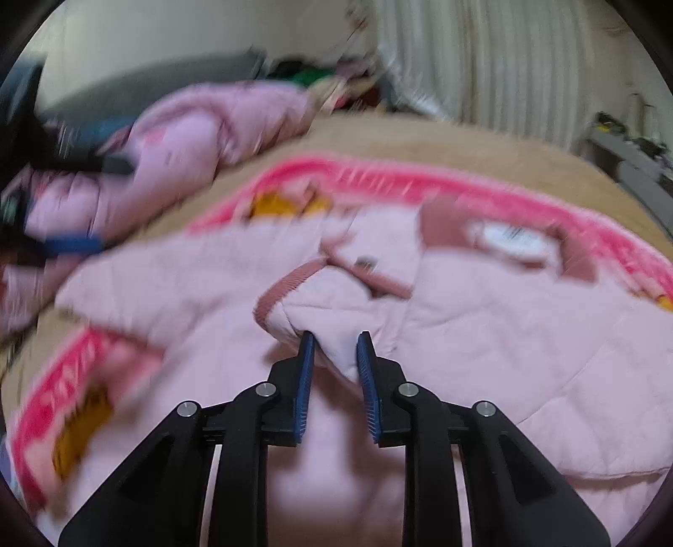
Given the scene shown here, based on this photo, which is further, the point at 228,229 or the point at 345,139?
the point at 345,139

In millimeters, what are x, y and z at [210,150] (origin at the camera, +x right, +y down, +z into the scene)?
(-322, -331, 561)

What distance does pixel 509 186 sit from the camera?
0.40 metres

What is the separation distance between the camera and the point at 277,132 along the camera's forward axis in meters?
0.76

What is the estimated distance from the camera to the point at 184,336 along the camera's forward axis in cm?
18.4

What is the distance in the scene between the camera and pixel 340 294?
151mm

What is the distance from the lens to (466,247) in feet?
0.73

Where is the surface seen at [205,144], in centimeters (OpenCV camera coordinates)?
(-32.6, -33.4, 53.3)

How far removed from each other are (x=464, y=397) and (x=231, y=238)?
272mm

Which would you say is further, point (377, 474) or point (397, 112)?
point (397, 112)

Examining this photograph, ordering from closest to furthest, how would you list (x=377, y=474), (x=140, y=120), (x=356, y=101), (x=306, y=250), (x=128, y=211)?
(x=377, y=474) → (x=306, y=250) → (x=128, y=211) → (x=140, y=120) → (x=356, y=101)

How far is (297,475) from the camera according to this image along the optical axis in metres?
0.11

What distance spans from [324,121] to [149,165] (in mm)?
980

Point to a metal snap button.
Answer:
(364, 264)

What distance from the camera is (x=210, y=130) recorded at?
1.772 feet

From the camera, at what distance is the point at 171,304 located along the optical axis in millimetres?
213

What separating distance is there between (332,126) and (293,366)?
116.9 centimetres

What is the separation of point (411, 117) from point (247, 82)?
1.05 m
